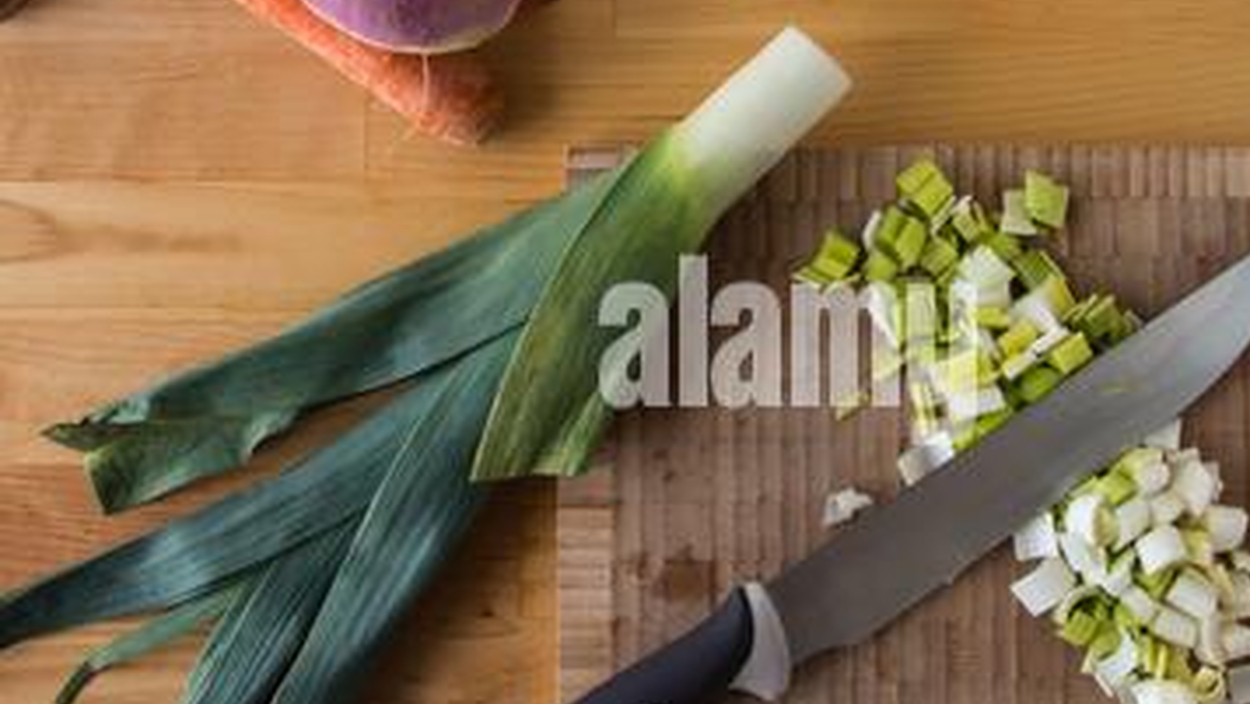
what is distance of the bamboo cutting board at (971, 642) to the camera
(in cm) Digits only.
76.2
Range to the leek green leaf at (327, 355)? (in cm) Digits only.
75.8
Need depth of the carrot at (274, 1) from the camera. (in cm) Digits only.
76.4
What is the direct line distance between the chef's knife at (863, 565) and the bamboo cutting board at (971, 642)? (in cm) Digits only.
4.5
